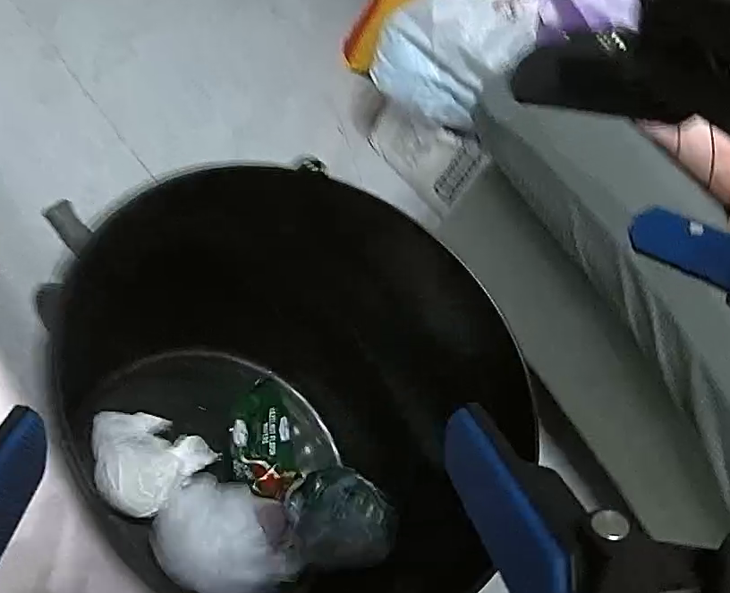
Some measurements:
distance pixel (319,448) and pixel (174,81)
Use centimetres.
It comes to 79.8 cm.
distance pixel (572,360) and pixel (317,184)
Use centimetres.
It comes to 55.4 cm.
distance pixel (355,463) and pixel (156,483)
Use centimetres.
It comes to 14.1 cm.
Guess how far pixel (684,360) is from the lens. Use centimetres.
It's about 54.1 cm away.
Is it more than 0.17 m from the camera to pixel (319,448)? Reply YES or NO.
YES.
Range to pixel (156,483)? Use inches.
The camera is 11.2 in from pixel (156,483).
